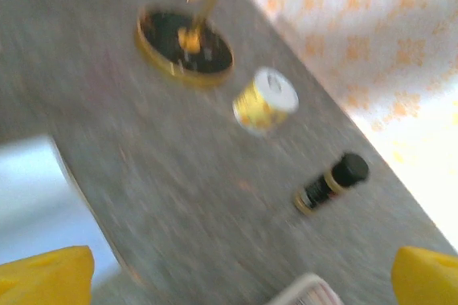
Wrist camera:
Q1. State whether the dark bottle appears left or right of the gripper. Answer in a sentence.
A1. Measured against the claw, the dark bottle lies right.

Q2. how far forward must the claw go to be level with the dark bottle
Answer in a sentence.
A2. The gripper's remaining advance to be level with the dark bottle is 0.242 meters.

